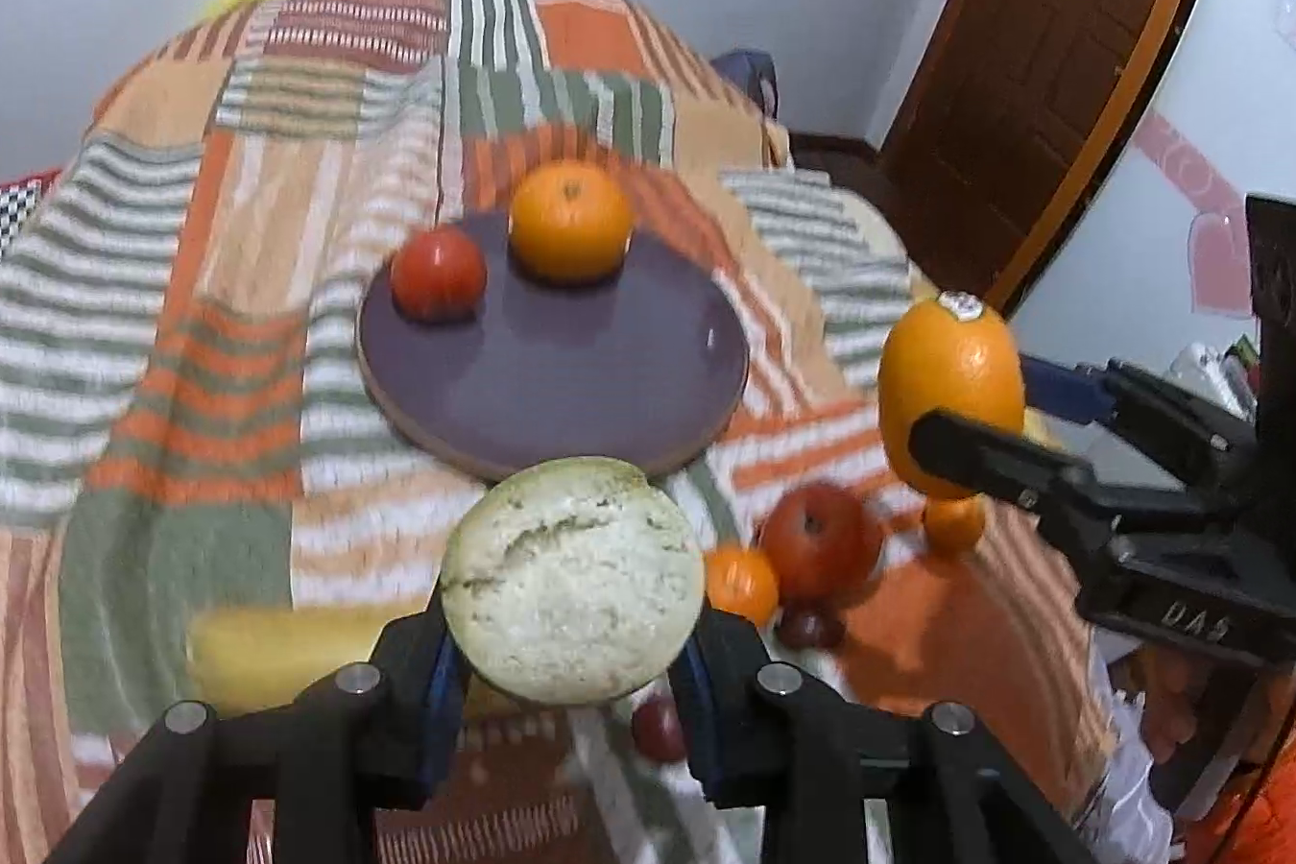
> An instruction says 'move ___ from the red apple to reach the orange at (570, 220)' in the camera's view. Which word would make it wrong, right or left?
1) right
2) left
1
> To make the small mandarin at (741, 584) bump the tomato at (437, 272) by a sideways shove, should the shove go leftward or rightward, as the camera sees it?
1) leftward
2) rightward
1
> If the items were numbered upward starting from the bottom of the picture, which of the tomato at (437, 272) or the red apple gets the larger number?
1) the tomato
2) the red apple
1
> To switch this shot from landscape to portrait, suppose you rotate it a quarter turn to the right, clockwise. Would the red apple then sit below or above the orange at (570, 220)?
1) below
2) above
1
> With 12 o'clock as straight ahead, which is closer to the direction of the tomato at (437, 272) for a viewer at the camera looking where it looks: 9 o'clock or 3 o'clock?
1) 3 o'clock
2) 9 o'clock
2
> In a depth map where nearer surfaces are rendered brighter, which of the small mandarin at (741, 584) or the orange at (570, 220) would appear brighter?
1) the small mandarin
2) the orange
1
